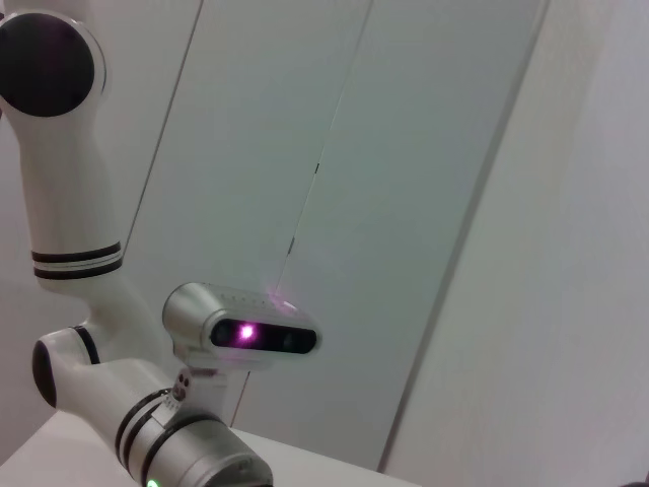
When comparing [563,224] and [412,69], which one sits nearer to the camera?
[563,224]

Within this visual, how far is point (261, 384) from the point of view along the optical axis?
5.101ft

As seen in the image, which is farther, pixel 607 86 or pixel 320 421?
pixel 320 421

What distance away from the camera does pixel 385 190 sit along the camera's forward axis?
1.461 metres

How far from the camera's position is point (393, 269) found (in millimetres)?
1479

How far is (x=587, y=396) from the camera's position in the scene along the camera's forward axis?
0.761 m

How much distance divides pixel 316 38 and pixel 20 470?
1166mm

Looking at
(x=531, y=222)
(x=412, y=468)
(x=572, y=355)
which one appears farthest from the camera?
(x=412, y=468)

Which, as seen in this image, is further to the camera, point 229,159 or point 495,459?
point 229,159

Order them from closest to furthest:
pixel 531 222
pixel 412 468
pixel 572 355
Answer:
pixel 572 355, pixel 531 222, pixel 412 468

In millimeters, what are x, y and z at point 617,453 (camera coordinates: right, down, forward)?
(315, 228, 684)

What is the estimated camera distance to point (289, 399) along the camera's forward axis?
1552 millimetres

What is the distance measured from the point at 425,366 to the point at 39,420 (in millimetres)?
1002

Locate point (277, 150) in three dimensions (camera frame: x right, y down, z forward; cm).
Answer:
(-12.9, -23.0, 147.0)

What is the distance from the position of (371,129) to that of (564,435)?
0.865 meters

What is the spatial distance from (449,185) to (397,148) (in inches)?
5.95

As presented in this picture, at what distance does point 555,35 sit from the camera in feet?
4.215

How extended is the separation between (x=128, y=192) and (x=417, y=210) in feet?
2.320

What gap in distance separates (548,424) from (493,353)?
0.272 m

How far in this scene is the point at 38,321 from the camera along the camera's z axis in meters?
1.577

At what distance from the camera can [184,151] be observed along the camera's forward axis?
4.879 feet

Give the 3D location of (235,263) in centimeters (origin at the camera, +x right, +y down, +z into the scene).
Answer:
(-23.6, 4.2, 151.6)

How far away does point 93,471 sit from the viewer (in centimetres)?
55.4
